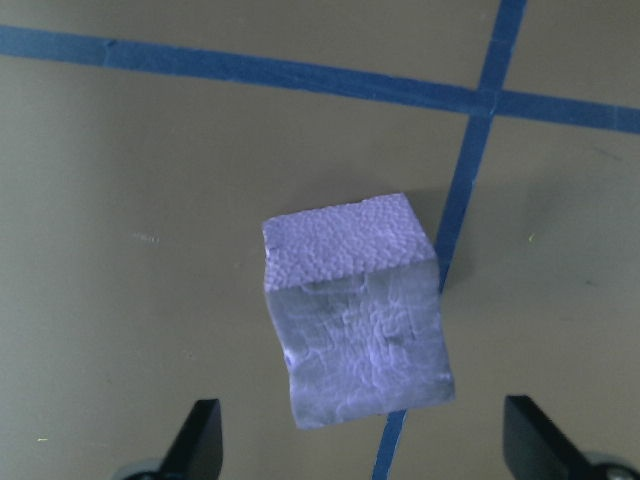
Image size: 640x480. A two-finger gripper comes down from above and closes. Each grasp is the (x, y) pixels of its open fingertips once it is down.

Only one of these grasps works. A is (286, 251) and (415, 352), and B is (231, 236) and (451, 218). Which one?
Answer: B

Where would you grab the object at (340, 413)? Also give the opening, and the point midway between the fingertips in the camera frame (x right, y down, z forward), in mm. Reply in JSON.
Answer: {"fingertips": [[258, 318], [452, 280]], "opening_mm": 78, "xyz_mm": [11, 25, 184]}

